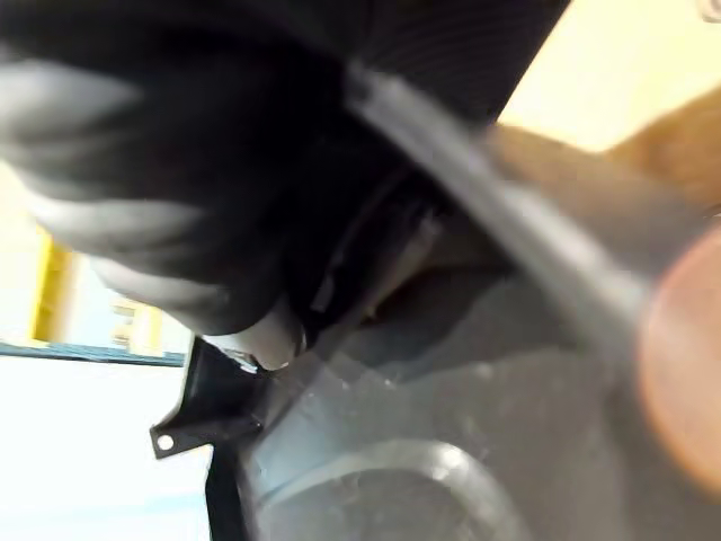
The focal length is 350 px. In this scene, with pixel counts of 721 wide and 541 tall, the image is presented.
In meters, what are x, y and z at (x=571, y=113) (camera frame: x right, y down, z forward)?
(0.102, -0.078, 0.160)

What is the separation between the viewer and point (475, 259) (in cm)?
11.7

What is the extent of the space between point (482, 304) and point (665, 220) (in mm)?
51

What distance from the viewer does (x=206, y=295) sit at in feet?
0.277

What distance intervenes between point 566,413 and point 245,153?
0.372 feet

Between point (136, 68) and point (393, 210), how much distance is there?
0.274 ft

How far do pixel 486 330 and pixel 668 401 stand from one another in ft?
0.153

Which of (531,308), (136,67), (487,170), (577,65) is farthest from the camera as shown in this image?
(577,65)

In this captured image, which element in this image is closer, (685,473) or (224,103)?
(224,103)

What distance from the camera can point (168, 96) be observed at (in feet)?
0.160

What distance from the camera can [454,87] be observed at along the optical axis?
67 millimetres

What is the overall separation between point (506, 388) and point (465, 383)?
0.042ft

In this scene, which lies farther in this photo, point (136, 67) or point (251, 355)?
point (251, 355)

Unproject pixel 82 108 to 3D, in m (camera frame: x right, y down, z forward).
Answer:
(-0.035, -0.024, 0.047)

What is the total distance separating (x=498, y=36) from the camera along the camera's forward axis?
0.061 metres

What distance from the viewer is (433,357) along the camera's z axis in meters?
0.128

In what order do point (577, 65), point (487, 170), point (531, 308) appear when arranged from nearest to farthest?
1. point (487, 170)
2. point (531, 308)
3. point (577, 65)

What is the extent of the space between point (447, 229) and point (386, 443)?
87 millimetres

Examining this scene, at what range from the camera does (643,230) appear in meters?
0.090

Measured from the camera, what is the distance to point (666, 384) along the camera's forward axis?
87 millimetres

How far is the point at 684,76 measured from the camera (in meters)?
0.120

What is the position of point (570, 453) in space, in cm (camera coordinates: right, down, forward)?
(6.9, 5.1, 10.9)
